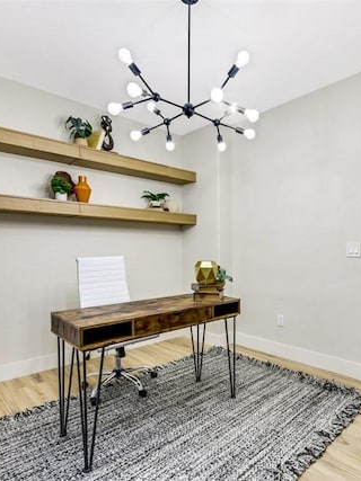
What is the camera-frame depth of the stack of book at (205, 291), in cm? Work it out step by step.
Edge pixels: (191, 288), (224, 289)
True span across the line of sight ~ 27.0 cm
Span in pixels = sqrt((224 - 191)**2 + (289 - 288)**2) = 33 px
Focal length ~ 300 px
Depth = focal length * true span / span in pixels = 300 * 27.0 / 33 = 245.5 cm
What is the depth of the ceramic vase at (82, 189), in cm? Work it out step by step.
Edge pixels: (83, 175), (81, 202)
True span across the line of sight ~ 27.7 cm
Span in pixels = sqrt((83 - 81)**2 + (202 - 175)**2) = 27 px
Depth = focal length * true span / span in pixels = 300 * 27.7 / 27 = 307.8 cm
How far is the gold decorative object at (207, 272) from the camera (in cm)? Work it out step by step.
Edge pixels: (206, 260), (206, 284)
True span across the line of sight ~ 20.1 cm
Span in pixels = 284 - 260 = 24 px
Depth = focal length * true span / span in pixels = 300 * 20.1 / 24 = 251.2 cm
